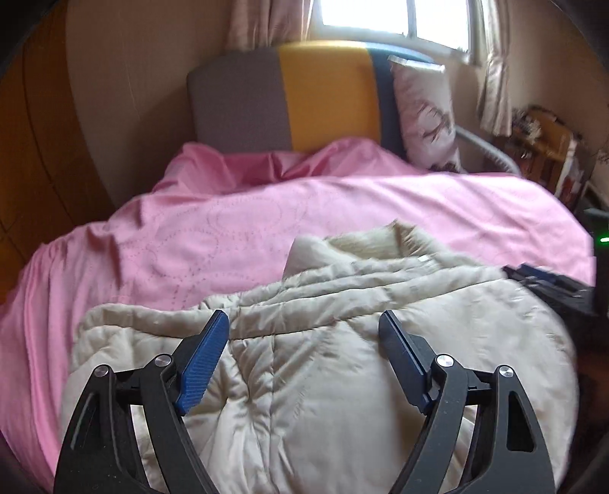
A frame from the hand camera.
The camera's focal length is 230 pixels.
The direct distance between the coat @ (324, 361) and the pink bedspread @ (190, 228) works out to twenty-nine centimetres.
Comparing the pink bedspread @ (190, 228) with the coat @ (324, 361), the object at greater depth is the pink bedspread.
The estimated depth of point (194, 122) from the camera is seventy-four centimetres.
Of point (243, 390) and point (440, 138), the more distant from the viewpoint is point (440, 138).
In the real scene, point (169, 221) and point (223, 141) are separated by sixty centimetres, point to point.
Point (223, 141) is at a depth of eighty centimetres.
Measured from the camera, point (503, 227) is twenty-nine centimetres away.
